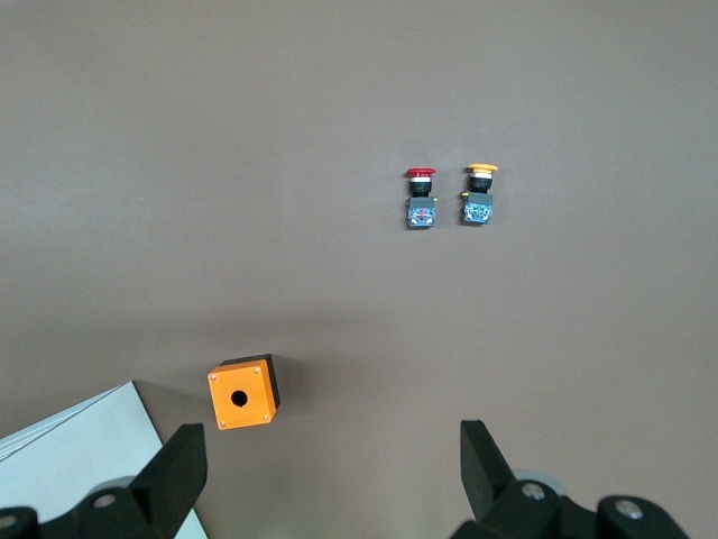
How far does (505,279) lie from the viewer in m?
0.608

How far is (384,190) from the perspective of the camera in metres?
0.601

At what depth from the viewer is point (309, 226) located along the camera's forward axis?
609 mm

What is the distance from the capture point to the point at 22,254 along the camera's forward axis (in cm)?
62.2

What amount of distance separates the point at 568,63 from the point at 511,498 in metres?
0.630

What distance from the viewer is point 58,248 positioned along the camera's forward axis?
24.42 inches

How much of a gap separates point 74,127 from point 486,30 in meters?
0.584

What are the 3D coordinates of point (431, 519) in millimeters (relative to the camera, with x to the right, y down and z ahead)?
(104, 370, 643)

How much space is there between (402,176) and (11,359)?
0.630 metres

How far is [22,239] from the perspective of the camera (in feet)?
2.035

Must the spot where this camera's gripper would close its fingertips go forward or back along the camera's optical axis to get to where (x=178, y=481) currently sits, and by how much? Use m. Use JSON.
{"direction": "back", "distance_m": 0.036}

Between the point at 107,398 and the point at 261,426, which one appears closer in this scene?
the point at 107,398

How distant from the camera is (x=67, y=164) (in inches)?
23.99

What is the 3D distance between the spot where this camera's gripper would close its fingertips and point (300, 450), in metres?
0.522

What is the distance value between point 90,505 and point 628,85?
70.9 centimetres

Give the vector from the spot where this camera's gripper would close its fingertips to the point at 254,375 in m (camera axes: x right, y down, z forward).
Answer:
(-0.129, 0.076, 0.400)

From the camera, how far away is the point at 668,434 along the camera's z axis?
24.48 inches

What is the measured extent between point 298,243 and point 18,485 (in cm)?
39.3

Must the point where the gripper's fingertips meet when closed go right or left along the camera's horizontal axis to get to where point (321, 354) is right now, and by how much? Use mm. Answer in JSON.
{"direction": "left", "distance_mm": 47}

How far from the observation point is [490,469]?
0.382 ft

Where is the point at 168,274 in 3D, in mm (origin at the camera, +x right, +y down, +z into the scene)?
(-276, 5, 620)

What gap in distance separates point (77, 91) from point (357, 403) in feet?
1.937

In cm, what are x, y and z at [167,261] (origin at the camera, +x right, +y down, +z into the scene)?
(-27.7, -1.5, 61.8)

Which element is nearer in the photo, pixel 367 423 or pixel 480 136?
pixel 480 136
